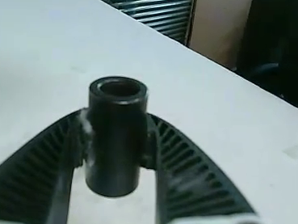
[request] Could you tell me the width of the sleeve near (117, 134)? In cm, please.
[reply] 2.1cm
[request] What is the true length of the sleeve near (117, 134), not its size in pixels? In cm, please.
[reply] 4.1cm
